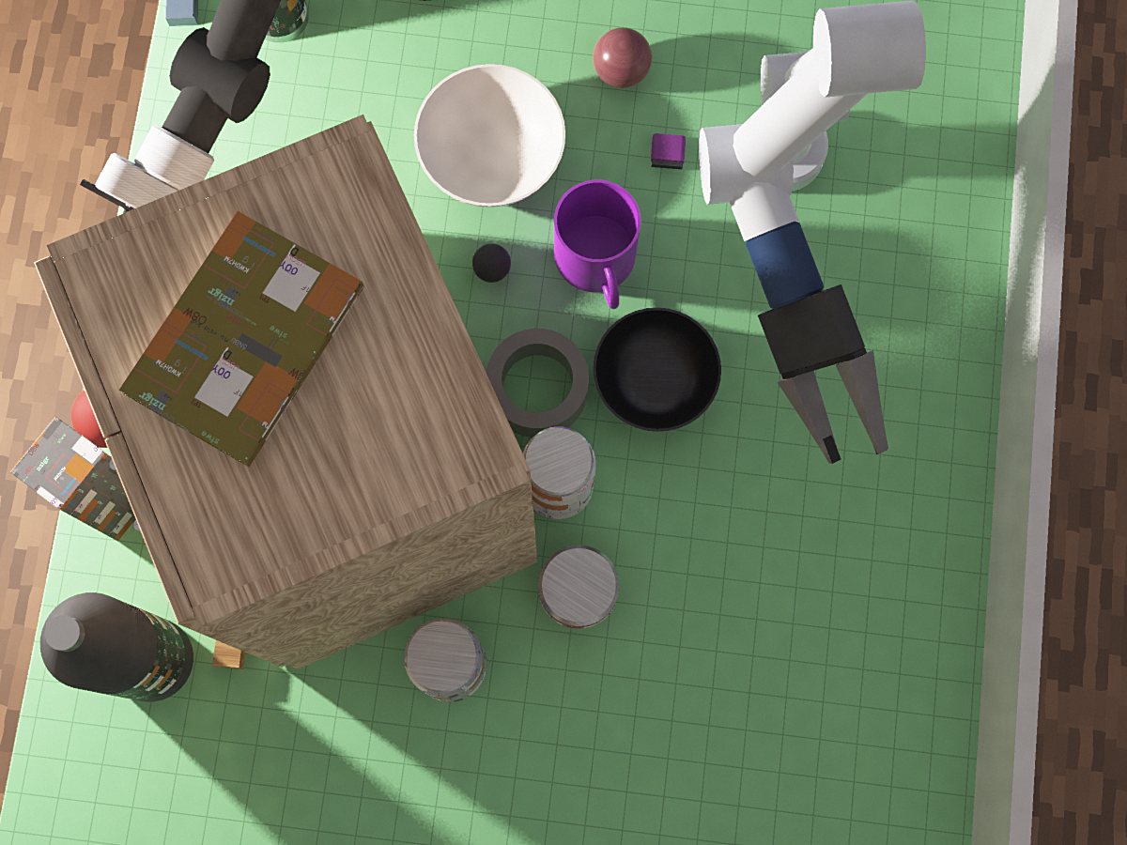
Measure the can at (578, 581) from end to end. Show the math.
Physical span ≈ 8.5 cm
Edge pixels: (578, 545), (578, 627)
Apparent span = 627 - 545 = 82 px
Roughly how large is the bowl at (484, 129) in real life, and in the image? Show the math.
Physical span ≈ 16.2 cm
Edge pixels: (438, 83), (541, 186)
Apparent span = sqrt((541 - 438)^2 + (186 - 83)^2) = 146 px
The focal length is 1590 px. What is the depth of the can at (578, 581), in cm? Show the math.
Depth = focal length * physical span / apparent span = 1590 * 8.5 / 82 = 164.8 cm
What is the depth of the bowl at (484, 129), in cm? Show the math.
Depth = focal length * physical span / apparent span = 1590 * 16.2 / 146 = 176.4 cm
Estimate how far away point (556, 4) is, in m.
1.840
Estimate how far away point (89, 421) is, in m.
1.666
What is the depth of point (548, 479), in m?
1.577
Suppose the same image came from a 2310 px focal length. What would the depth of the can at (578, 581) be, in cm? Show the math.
Depth = focal length * physical span / apparent span = 2310 * 8.5 / 82 = 239.5 cm
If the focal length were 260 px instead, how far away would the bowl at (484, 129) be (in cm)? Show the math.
Depth = focal length * physical span / apparent span = 260 * 16.2 / 146 = 28.8 cm
